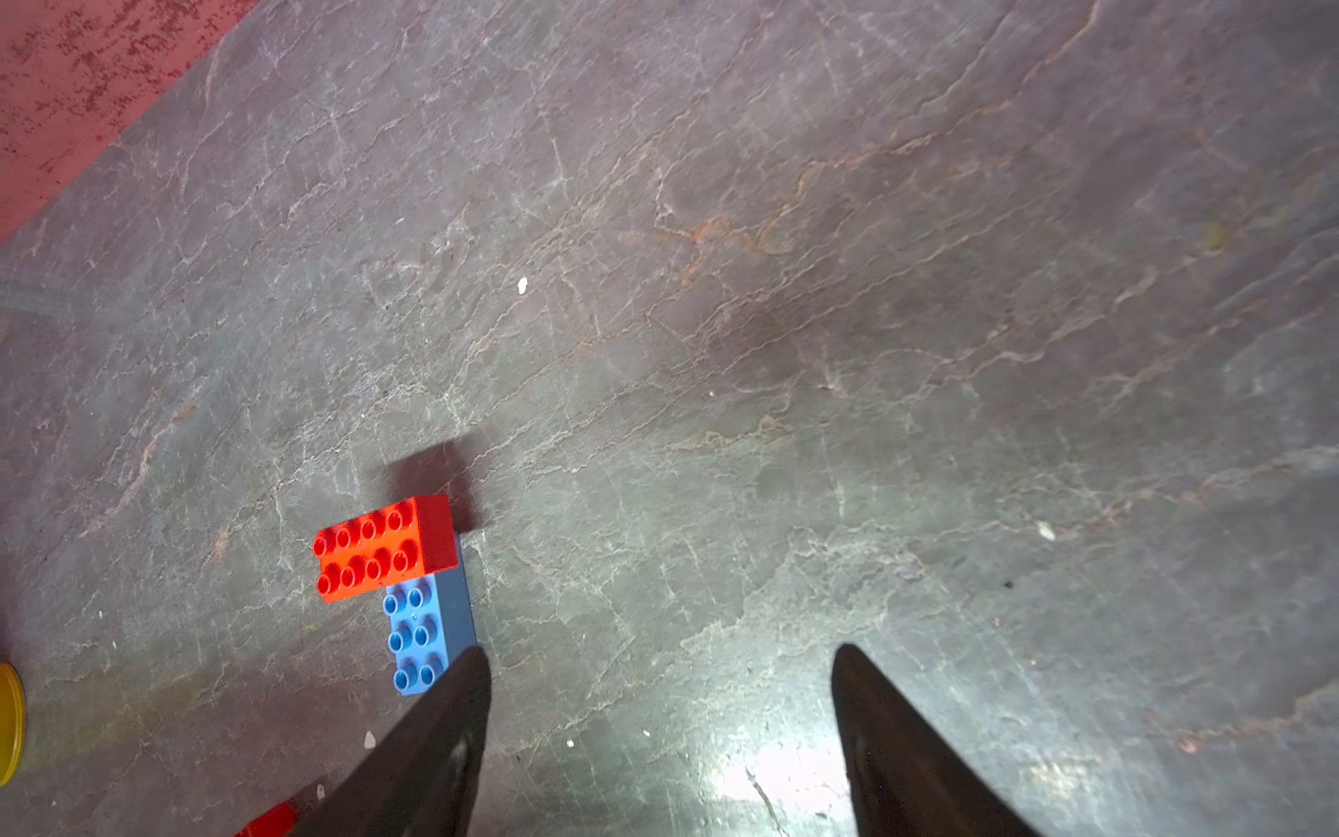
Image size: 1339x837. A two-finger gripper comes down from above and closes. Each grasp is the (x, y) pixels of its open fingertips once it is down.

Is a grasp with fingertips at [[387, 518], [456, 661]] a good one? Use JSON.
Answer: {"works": false, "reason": "finger_hits_object"}

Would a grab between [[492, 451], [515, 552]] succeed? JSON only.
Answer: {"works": false, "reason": "misses"}

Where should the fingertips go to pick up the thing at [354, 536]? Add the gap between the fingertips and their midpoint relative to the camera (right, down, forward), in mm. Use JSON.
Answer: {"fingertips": [[399, 468], [432, 623]], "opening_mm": 74, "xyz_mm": [-123, 63, 236]}

